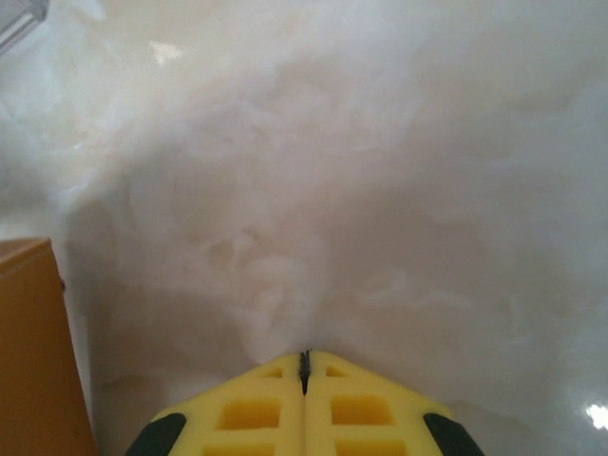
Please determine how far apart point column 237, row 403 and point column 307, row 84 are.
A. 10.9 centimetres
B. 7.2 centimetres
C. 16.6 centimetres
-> B
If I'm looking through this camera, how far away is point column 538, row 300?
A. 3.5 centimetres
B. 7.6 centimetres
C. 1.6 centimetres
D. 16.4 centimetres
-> B
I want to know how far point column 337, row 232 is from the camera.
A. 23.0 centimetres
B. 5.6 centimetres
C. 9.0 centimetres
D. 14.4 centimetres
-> C
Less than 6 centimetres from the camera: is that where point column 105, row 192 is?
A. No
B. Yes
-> A
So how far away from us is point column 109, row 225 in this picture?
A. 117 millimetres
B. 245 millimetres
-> A
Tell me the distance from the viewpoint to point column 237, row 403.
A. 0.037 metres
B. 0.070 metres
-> B
